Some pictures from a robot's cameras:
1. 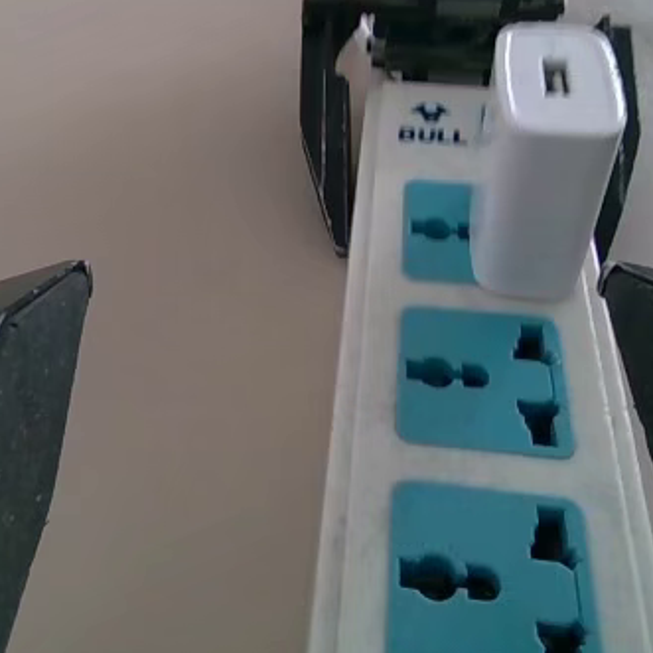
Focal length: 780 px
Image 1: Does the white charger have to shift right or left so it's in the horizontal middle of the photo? Left
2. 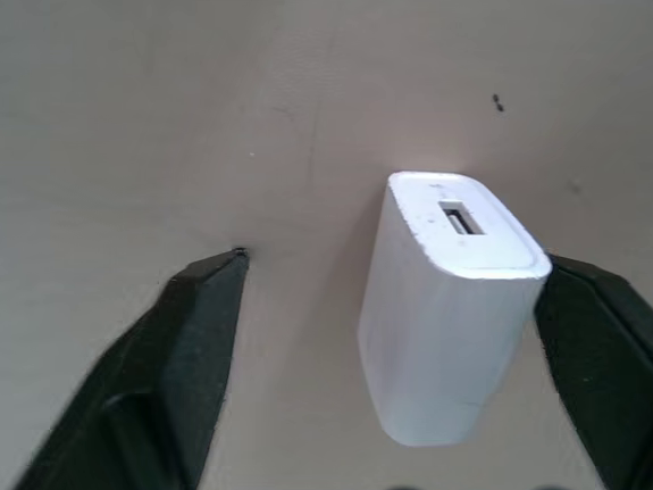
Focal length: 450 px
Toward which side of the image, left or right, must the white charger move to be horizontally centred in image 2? Left
